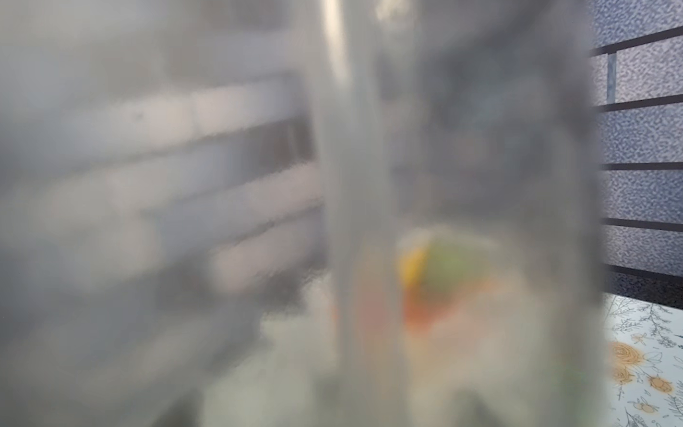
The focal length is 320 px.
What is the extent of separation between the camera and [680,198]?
0.52 m

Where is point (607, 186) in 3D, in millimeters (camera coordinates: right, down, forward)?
(452, -42, 579)

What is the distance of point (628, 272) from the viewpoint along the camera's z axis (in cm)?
58.9

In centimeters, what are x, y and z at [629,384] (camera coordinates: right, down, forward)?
(34.3, 19.3, 39.8)

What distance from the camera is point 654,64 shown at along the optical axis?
496 millimetres

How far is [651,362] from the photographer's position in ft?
1.39

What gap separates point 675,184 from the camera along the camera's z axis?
51.5 cm

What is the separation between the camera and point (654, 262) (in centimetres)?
55.9

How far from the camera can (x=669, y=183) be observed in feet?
1.71

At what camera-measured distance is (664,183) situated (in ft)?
1.72

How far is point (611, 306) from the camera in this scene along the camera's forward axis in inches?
20.61
